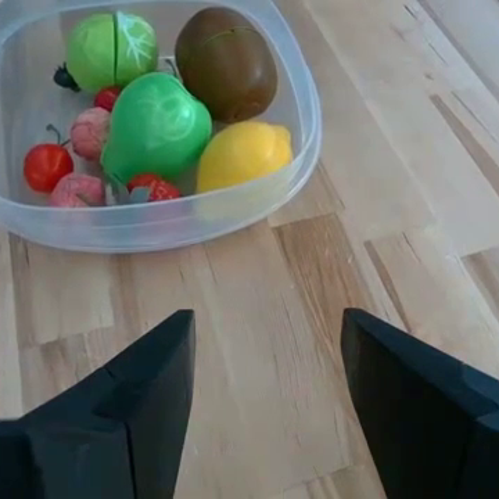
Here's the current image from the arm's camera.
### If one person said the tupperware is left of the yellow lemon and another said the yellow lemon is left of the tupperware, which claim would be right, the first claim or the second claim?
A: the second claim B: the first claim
B: the first claim

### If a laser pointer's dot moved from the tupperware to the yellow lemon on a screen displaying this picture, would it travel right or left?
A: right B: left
A: right

